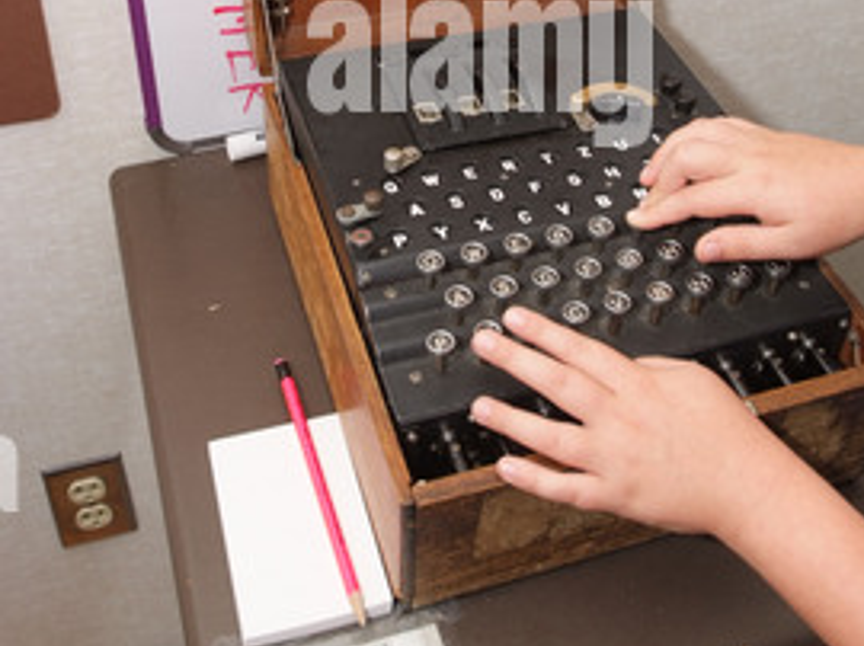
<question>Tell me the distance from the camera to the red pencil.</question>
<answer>75.3 centimetres</answer>
